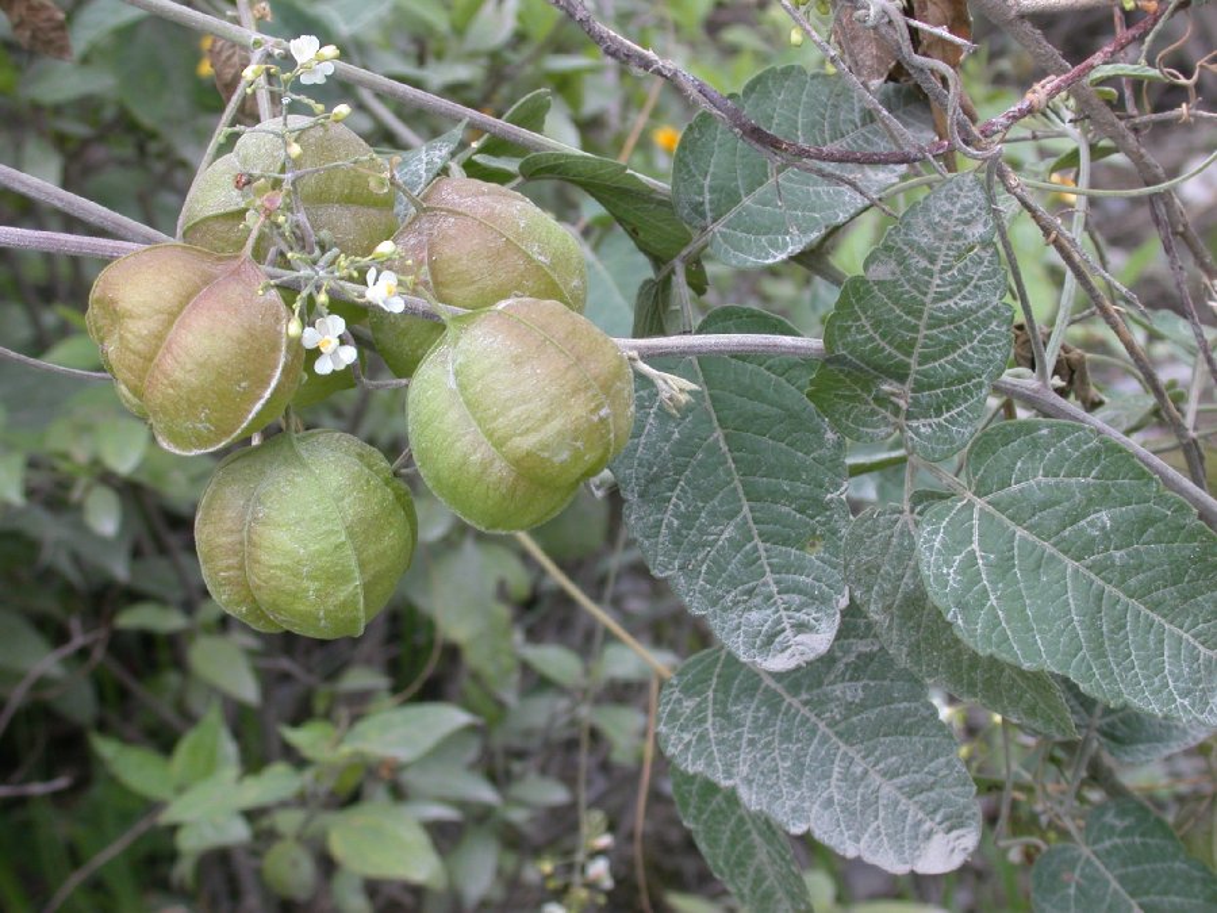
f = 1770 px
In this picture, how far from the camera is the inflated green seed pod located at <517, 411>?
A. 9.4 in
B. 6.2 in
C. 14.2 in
A.
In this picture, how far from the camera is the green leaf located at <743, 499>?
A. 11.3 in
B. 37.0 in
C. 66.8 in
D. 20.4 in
A.
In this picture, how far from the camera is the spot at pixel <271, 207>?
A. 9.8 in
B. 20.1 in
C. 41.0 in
A.
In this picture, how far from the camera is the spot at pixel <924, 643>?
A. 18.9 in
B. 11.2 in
B.
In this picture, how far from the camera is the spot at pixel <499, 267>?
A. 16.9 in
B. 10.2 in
B.
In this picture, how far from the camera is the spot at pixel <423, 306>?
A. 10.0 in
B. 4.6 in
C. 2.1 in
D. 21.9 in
A.
